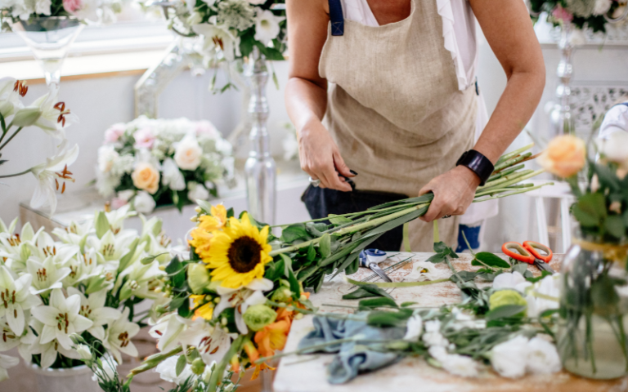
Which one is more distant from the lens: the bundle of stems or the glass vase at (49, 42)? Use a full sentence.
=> Of the bundle of stems and the glass vase at (49, 42), the one farther from the camera is the glass vase.
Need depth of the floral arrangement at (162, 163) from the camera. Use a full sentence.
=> The floral arrangement at (162, 163) has a depth from the camera of 2.34 metres.
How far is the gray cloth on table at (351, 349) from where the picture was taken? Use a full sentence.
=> The gray cloth on table at (351, 349) has a depth from the camera of 1.17 metres.
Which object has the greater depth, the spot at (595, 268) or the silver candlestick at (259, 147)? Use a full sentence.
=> Measured from the camera, the farther of the spot at (595, 268) and the silver candlestick at (259, 147) is the silver candlestick at (259, 147).
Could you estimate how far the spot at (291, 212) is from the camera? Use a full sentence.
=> The distance from the camera to the spot at (291, 212) is 2.75 metres.
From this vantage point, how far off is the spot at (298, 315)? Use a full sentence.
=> From the lens, the spot at (298, 315) is about 1.27 metres away.
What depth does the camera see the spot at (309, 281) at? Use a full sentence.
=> The range from the camera to the spot at (309, 281) is 1.36 metres.
